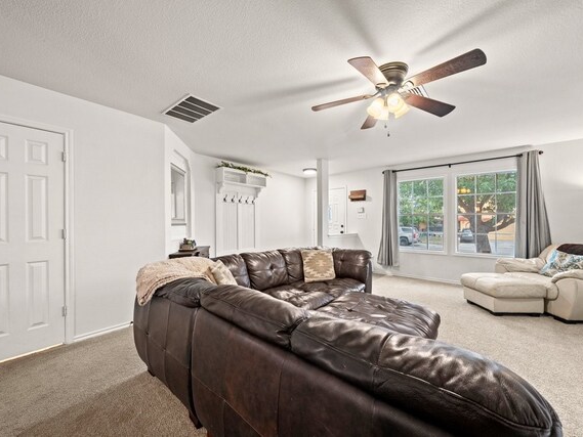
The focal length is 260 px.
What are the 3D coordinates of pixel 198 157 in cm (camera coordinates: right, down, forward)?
(-159, -104, 440)

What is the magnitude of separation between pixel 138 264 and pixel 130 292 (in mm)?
306

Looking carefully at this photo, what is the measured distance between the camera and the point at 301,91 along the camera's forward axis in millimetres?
2370

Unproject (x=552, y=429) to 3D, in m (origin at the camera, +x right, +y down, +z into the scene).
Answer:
(0.51, 0.42, 0.54)

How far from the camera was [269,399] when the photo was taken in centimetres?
89

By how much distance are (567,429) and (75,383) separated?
123 inches

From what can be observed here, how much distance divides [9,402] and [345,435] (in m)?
2.27

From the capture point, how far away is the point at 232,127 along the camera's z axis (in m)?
3.23

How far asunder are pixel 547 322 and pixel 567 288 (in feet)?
1.45

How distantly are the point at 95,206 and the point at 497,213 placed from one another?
19.4 feet

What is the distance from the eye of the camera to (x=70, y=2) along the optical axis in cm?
138

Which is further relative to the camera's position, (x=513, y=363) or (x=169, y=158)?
(x=169, y=158)

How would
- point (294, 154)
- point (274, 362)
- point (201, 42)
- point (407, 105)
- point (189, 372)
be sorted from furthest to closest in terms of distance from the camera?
point (294, 154)
point (407, 105)
point (201, 42)
point (189, 372)
point (274, 362)

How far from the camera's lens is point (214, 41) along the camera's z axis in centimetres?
170

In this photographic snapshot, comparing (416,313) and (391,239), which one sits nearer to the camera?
(416,313)

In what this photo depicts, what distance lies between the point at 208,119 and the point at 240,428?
2.87 m

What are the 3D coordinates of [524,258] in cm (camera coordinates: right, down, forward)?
(361, 62, 422)

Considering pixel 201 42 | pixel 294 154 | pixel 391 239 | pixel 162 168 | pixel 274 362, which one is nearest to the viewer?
pixel 274 362

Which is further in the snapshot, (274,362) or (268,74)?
(268,74)

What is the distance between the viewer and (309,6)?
145 centimetres

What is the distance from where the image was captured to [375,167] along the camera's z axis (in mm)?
5819

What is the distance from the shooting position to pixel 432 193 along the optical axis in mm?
5255

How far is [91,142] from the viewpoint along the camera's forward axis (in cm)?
257
